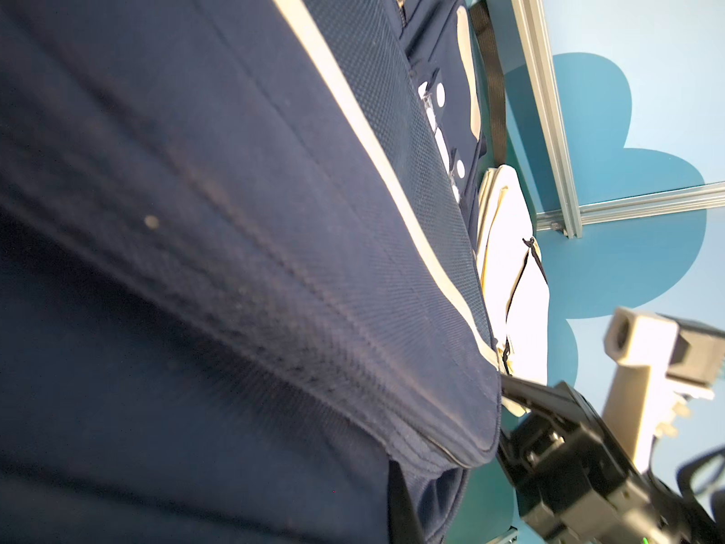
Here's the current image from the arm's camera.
- I'd like the distance from the camera to the spot at [527, 80]. Report lengths in mm. Roughly is fine.
- 490 mm
- how far is the spot at [278, 56] from the spot at [718, 142] in real life
Report lengths in mm. Roughly is fine.
- 828 mm
- The spot at [551, 401] closer than 500 mm to the lens? Write 1 for yes and 0 for no.
- 1
- Estimate the real-world distance between the spot at [626, 467] and the spot at [527, 80]. Report lengths in mm. Roughly is fine.
- 524 mm
- Can you tell me whether the spot at [278, 56] or the spot at [626, 467] is closer to the camera?
- The spot at [278, 56]
- farther from camera: the spot at [718, 142] or the spot at [282, 31]?
- The spot at [718, 142]
- dist the spot at [282, 31] to the spot at [551, 401], in mm? Roughly is fine.
- 236 mm
